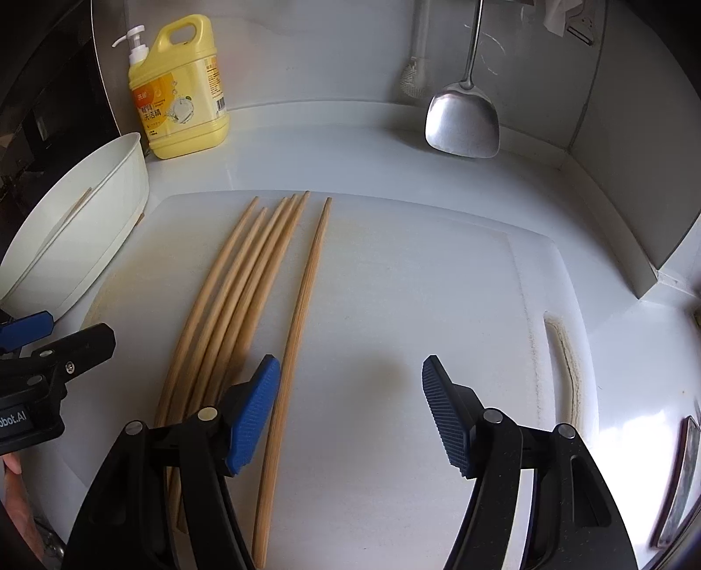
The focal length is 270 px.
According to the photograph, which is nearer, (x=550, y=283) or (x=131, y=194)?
(x=550, y=283)

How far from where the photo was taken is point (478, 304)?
15.3 centimetres

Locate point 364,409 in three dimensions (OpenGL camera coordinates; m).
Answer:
(0.006, -0.052, -0.120)

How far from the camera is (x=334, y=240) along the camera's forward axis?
7.04 inches

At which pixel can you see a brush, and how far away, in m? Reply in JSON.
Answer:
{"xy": [414, 83], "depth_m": 0.263}

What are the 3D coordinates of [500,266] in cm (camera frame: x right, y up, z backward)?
(10.6, 2.3, -17.1)

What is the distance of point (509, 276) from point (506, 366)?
0.228 feet

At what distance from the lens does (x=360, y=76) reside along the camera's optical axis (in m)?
0.277

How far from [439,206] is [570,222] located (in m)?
0.177

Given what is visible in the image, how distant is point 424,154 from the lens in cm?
28.0

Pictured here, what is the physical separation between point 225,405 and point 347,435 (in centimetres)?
5.9

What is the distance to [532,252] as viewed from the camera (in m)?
0.182

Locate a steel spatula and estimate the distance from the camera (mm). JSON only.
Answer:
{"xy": [462, 119], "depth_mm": 243}

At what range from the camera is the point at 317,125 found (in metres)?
0.333

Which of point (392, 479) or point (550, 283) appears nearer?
point (392, 479)

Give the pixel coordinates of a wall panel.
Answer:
(635, 154)

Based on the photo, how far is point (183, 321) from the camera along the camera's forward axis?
144mm

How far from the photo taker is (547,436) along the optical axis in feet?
0.204

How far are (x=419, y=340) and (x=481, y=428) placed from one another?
7.4cm

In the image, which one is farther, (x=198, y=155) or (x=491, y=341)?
(x=198, y=155)
